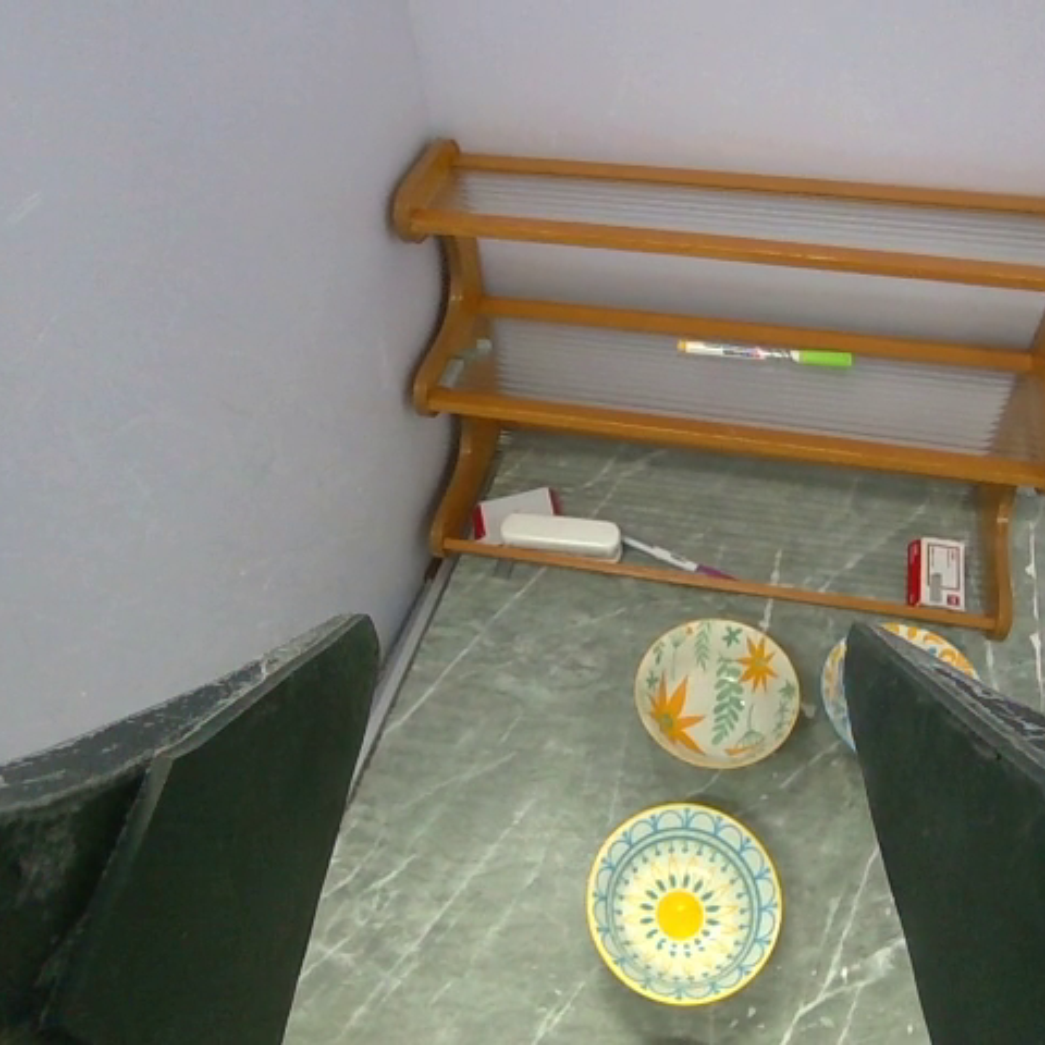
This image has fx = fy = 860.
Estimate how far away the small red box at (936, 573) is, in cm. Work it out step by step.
Physical span: about 4.7 cm
Endpoints: (909, 572), (966, 575)
Span in pixels = sqrt((966 - 909)^2 + (575 - 572)^2) = 57 px
Distance = focal length * physical span / span in pixels = 860 * 4.7 / 57 = 70.9 cm
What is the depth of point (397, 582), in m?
0.732
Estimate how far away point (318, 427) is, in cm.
56.3
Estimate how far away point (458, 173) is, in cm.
66.0
